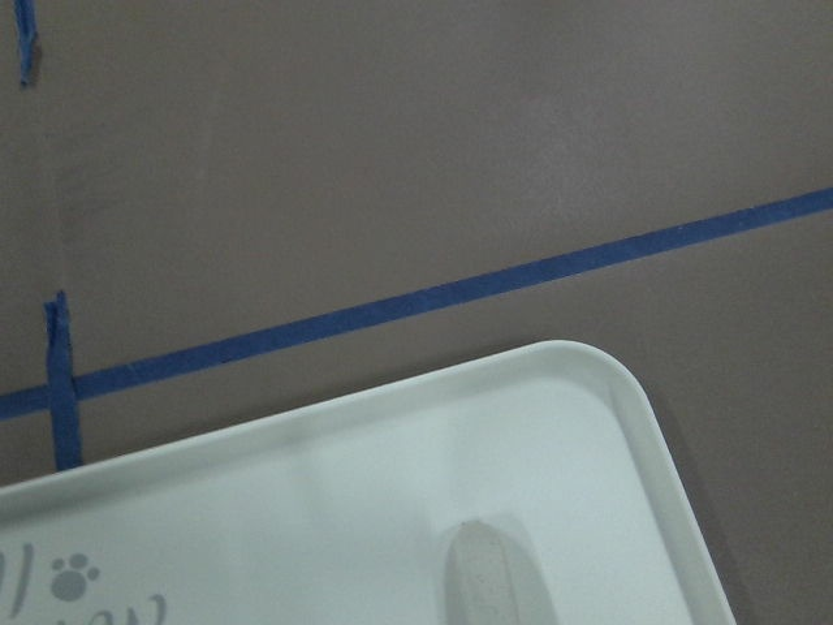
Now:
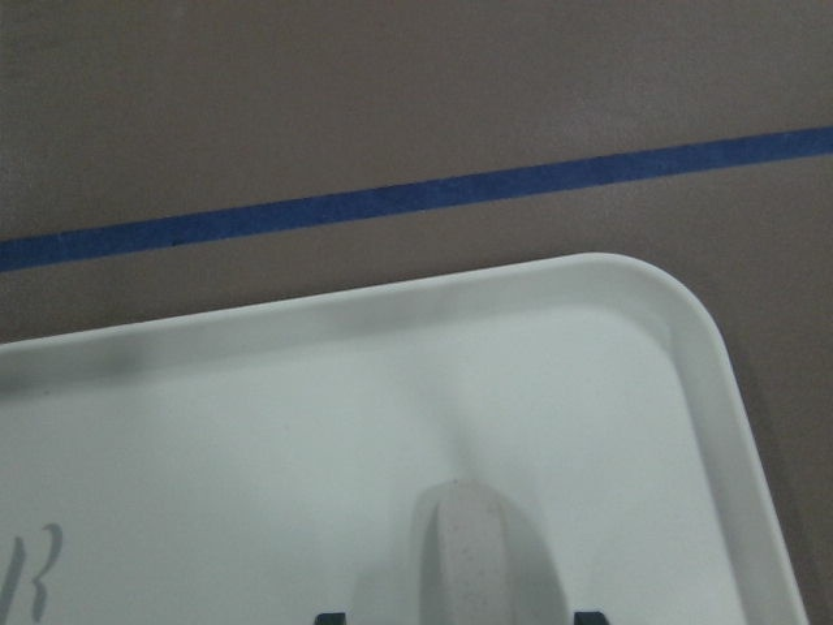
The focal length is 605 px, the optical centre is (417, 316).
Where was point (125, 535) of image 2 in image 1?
[215, 599]
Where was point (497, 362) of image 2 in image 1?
[484, 430]
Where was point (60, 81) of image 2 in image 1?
[111, 236]
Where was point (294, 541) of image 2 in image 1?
[347, 586]
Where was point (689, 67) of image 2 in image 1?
[604, 180]
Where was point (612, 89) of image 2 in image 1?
[548, 204]
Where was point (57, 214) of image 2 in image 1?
[125, 347]
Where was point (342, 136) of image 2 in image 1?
[345, 261]
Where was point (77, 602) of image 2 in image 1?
out of view
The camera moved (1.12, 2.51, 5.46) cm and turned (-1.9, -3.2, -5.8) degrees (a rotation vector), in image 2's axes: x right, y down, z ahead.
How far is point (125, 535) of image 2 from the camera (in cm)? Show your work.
In image 1: (215, 599)
Lens distortion: small
Without the rotation = (215, 599) rotated by (1.9, 3.2, 5.8) degrees = (229, 551)
Shift in x = 229 - 125 = 104 px
Pixels from centre = 229 - 417 = -188 px
Depth = (focal length · move right - pixels from centre · move ahead) / shift = (605 · 1.12 - (-188) · 5.46) / 104 = (677.6 - (-1026.48)) / 104 = 1704.08 / 104 = 16.4 cm
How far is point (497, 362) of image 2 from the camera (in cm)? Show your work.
In image 1: (484, 430)
Lens distortion: small
Without the rotation = (484, 430) rotated by (1.9, 3.2, 5.8) degrees = (507, 418)
Shift in y = 418 - 362 = 56 px
Pixels from centre = 418 - 316 = 102 px
Depth = (focal length · move down - pixels from centre · move ahead) / shift = (605 · 2.51 - 102 · 5.46) / 56 = (1518.55 - 556.92) / 56 = 961.63 / 56 = 17.2 cm
